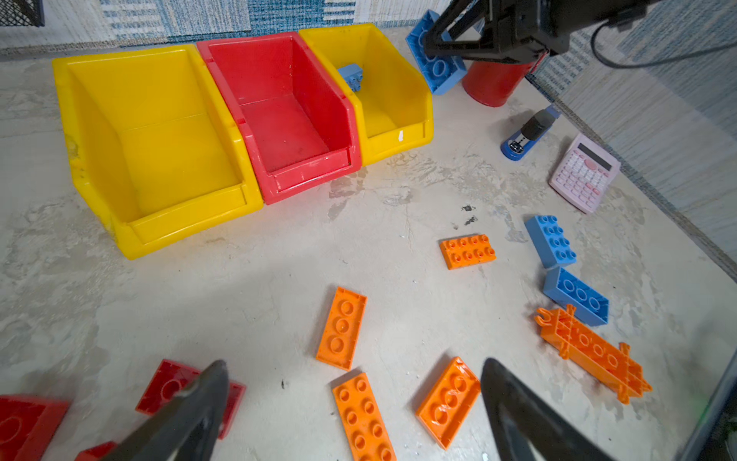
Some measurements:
**Question:** Does the orange lego at [446, 405] have a width larger than 20 mm?
**Answer:** Yes.

**Question:** need width of the orange brick at [336, 351]
Report lengths in millimetres. Leave out the unit.
**Answer:** 32

**Question:** how far the orange lego at [446, 405] from the pink calculator at [587, 170]
Report lengths in millimetres. Leave out the unit.
**Answer:** 431

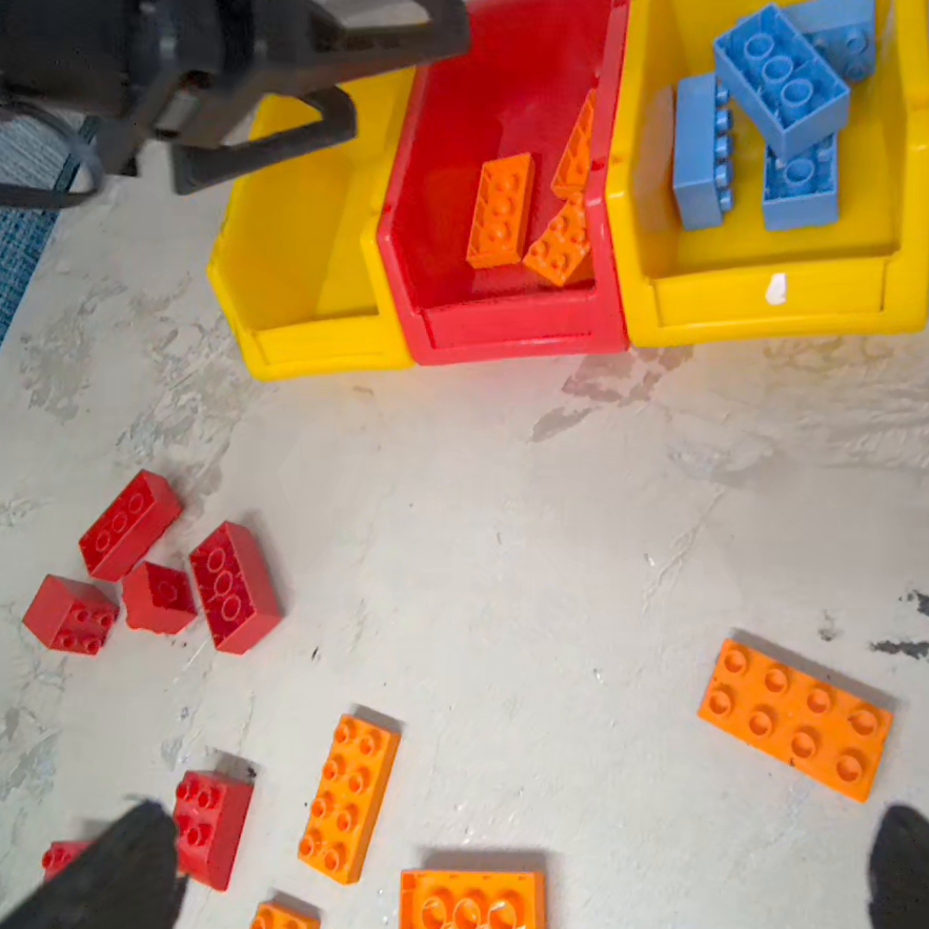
**Question:** how far the orange brick at [362, 747] from the orange lego at [769, 704]
Report lengths in millimetres. Leave out the unit.
**Answer:** 188

